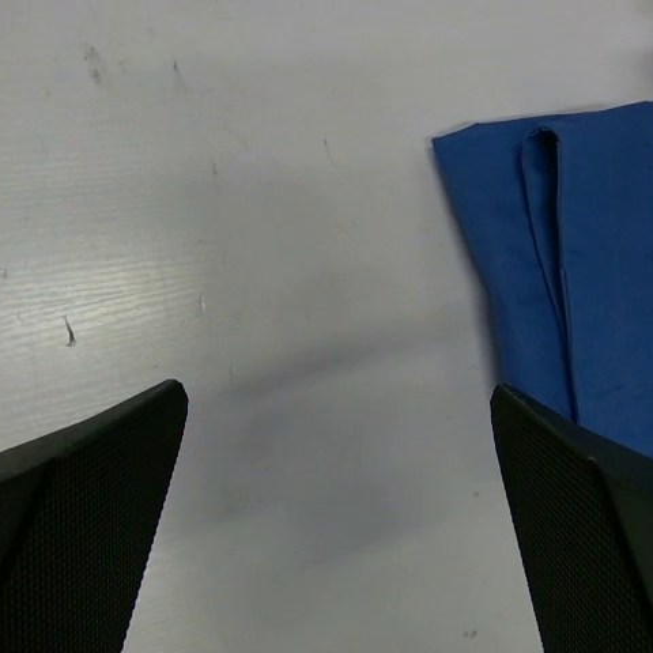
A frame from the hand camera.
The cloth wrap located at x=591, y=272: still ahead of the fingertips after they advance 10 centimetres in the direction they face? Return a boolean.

True

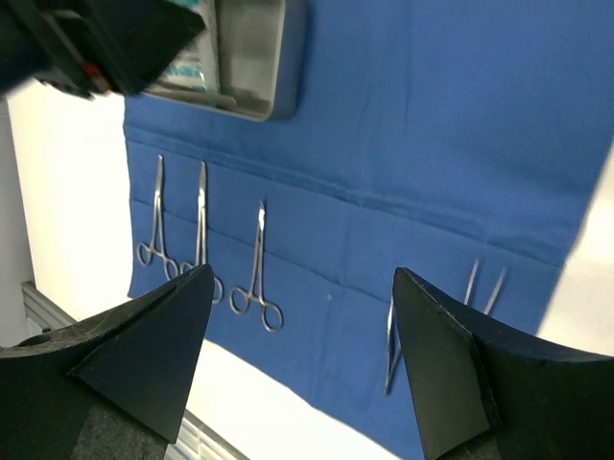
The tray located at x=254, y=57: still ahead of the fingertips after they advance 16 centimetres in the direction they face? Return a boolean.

True

